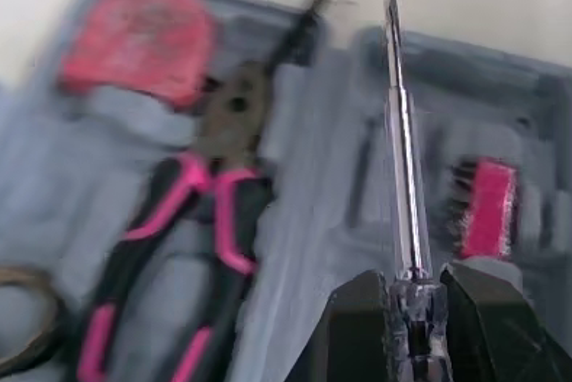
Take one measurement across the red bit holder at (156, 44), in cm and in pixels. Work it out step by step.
Actual span: about 5.7 cm
Edge pixels: (78, 33), (210, 53)
Span in pixels = sqrt((210 - 78)^2 + (53 - 33)^2) = 134 px
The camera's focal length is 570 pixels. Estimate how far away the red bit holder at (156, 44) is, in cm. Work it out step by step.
Distance = focal length * actual span / span in pixels = 570 * 5.7 / 134 = 24.2 cm
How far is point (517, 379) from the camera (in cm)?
6.5
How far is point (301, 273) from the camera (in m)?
0.213
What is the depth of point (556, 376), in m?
0.066
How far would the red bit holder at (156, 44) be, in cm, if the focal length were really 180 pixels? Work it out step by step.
Distance = focal length * actual span / span in pixels = 180 * 5.7 / 134 = 7.7 cm
